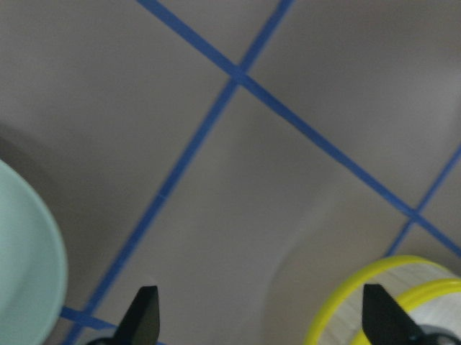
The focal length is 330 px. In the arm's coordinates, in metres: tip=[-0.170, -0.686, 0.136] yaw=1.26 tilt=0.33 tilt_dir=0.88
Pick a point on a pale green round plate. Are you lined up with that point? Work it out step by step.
Pale green round plate: at (32, 253)
Spot straight below the gripper: (198, 206)
Error right in the picture ≈ -0.127 m
Error up in the picture ≈ -0.021 m
Picture right, in the arm's axes = (cos(yaw), sin(yaw)) = (cos(1.26), sin(1.26)) = (0.306, 0.952)
Picture up, in the arm's axes = (-sin(yaw), cos(yaw)) = (-0.952, 0.306)
Move = error right × picture right + error up × picture up = -0.127 × (0.306, 0.952) + (-0.021) × (-0.952, 0.306) = (-0.019, -0.127) m
Target = tip + move = (-0.170, -0.686) + (-0.019, -0.127) = (-0.189, -0.813) m
Length of the move = √((-0.019)² + (-0.127)²) = 0.128 m
Lined up (within 0.02 m)? 0.128 ≥ 0.02, so no
